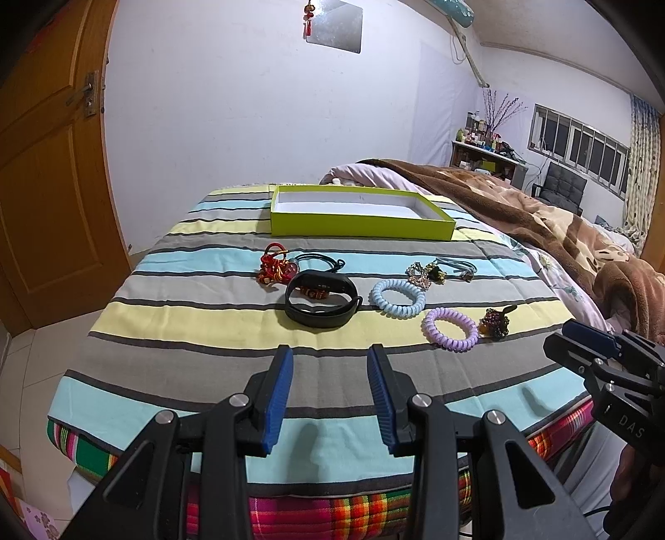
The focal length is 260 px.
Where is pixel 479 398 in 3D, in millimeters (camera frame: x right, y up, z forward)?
(112, -84, 154)

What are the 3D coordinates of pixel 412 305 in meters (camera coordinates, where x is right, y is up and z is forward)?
(0.083, -0.019, 0.243)

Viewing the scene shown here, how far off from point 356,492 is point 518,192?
142.4 cm

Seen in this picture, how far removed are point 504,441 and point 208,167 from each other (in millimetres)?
1412

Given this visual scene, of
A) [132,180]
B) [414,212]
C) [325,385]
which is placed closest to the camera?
[325,385]

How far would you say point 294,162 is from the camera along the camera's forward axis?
1.366 m

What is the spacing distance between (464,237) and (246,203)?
394 mm

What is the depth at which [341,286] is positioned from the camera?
0.234m

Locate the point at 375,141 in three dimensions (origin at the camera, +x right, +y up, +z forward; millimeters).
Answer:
(327, 1020, 1581)

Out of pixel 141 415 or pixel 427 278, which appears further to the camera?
pixel 427 278

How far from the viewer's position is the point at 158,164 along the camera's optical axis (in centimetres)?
94.2

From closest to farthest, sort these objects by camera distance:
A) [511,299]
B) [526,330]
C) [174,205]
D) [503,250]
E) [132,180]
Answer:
[526,330]
[511,299]
[503,250]
[132,180]
[174,205]

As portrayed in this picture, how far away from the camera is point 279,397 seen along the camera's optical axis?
8.9 cm

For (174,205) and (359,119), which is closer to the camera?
(174,205)

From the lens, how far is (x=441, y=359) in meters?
0.186

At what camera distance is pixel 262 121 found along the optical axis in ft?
3.680

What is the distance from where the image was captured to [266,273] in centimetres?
25.4

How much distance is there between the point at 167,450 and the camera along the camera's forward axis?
0.051m

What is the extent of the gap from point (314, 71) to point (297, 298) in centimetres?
149.4

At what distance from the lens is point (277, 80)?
3.335ft

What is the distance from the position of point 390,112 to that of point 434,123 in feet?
1.929

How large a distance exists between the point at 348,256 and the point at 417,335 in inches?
5.40

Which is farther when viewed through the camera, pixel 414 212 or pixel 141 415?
pixel 414 212
